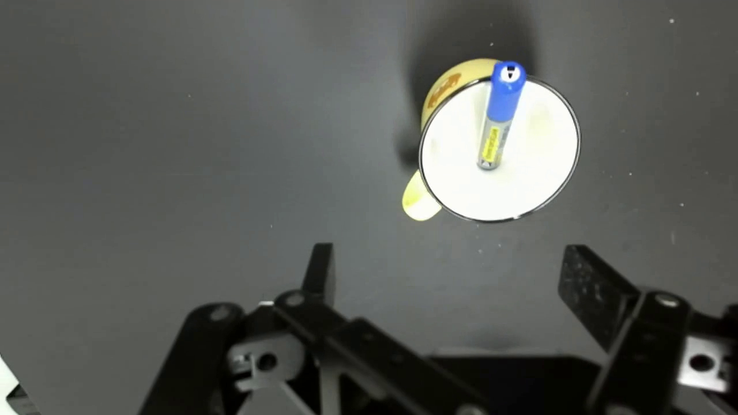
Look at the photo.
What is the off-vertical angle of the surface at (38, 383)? 90 degrees.
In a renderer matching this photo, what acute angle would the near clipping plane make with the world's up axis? 60 degrees.
